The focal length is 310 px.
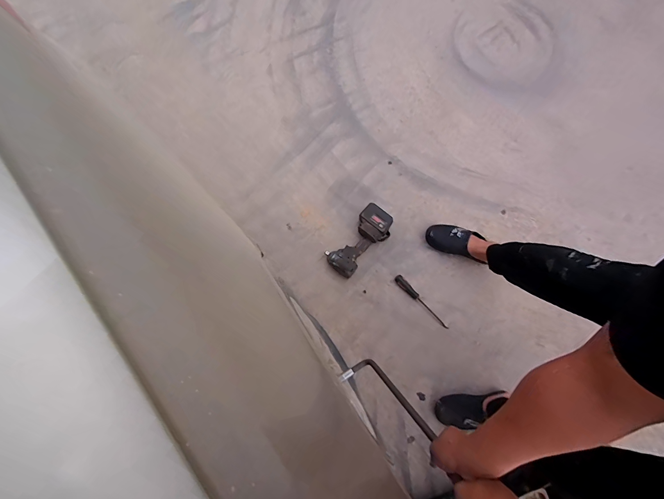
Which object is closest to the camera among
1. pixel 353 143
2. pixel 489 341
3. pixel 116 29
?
pixel 489 341

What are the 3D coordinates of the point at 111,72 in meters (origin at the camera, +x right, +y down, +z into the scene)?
(-0.913, -0.730, 1.299)

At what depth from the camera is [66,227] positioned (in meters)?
0.231

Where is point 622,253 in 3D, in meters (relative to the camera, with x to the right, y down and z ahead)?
(1.041, 0.015, 1.126)

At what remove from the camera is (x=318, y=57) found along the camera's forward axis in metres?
1.299

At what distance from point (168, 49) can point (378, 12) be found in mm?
968

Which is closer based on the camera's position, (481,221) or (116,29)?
(481,221)

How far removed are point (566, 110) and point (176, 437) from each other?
1615 mm

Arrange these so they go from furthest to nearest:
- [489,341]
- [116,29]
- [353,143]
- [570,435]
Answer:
[116,29]
[353,143]
[489,341]
[570,435]

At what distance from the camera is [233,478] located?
20.8 cm

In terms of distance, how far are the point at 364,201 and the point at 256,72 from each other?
70.9 cm

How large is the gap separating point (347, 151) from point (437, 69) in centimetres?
52.0

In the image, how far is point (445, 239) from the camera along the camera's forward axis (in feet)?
3.660

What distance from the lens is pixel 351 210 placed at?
1.184 meters

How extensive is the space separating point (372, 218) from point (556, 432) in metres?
0.807

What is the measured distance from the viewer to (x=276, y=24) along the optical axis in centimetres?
132.7

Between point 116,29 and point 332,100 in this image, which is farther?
point 116,29

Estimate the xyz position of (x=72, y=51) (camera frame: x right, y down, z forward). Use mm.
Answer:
(-1027, -783, 1240)

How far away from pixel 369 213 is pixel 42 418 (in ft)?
3.254

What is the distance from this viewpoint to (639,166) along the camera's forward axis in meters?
1.130

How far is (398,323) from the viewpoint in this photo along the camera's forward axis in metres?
1.126

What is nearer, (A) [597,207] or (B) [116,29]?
(A) [597,207]

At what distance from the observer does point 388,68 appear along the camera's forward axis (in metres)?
1.329
